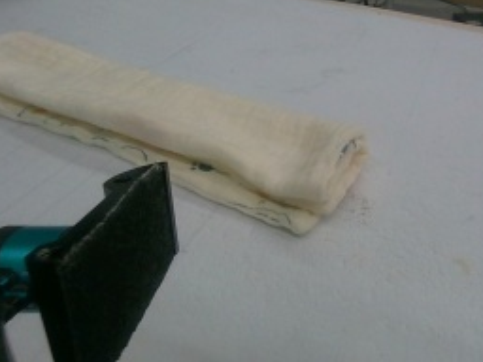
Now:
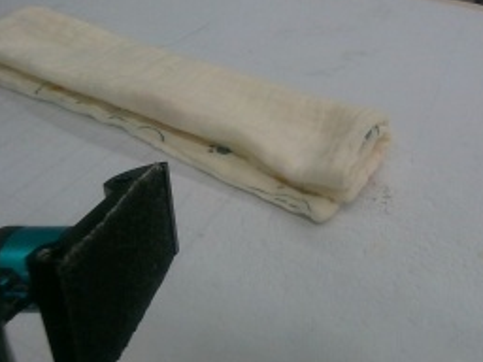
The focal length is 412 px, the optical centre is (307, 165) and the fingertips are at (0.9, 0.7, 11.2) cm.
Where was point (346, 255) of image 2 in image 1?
[326, 266]
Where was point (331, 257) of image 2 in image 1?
[311, 268]
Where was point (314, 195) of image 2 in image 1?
[294, 208]
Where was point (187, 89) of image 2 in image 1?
[170, 109]
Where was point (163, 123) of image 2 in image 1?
[145, 142]
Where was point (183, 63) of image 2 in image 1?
[166, 83]
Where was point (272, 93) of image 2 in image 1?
[253, 111]
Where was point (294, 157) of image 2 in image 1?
[274, 172]
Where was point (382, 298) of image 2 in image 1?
[361, 306]
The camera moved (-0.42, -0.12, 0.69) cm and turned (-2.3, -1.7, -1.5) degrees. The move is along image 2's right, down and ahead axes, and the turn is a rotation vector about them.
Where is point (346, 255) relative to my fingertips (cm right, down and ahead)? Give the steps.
In image 1: (326, 266)
Lens distortion: small
Corrected for the turn = (326, 266) rotated by (2.3, 1.7, 1.5) degrees = (336, 249)
Disparity in x = 336 − 346 = -10 px
Pixels from centre = 336 − 307 = 29 px
Depth = (focal length × move right − pixels from centre × move ahead) ÷ disparity = (412 × (-0.42) − 29 × 0.69) ÷ (-10) = (-173.04 − 20.01) ÷ (-10) = -193.05 ÷ (-10) = 19.3 cm
Right of the camera = (x − centre x) × depth ÷ focal length = (346 − 307) × 19.3 ÷ 412 = 1.8 cm
Down from the camera = (y − centre y) × depth ÷ focal length = (255 − 165) × 19.3 ÷ 412 = 4.2 cm
Offset = (right, down, depth) − fingertips = (1.8, 4.2, 19.3) − (0.9, 0.7, 11.2) = (0.9, 3.5, 8.1) cm
Between the fingers? no
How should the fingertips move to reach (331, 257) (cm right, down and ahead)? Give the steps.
In image 1: (311, 268)
Lens distortion: small
Corrected for the turn = (311, 268) rotated by (2.3, 1.7, 1.5) degrees = (321, 251)
Disparity in x = 321 − 331 = -10 px
Pixels from centre = 321 − 307 = 14 px
Depth = (focal length × move right − pixels from centre × move ahead) ÷ disparity = (412 × (-0.42) − 14 × 0.69) ÷ (-10) = (-173.04 − 9.66) ÷ (-10) = -182.7 ÷ (-10) = 18.3 cm
Right of the camera = (x − centre x) × depth ÷ focal length = (331 − 307) × 18.3 ÷ 412 = 1.1 cm
Down from the camera = (y − centre y) × depth ÷ focal length = (257 − 165) × 18.3 ÷ 412 = 4.1 cm
Offset = (right, down, depth) − fingertips = (1.1, 4.1, 18.3) − (0.9, 0.7, 11.2) = (0.2, 3.4, 7.1) cm
Between the fingers? no
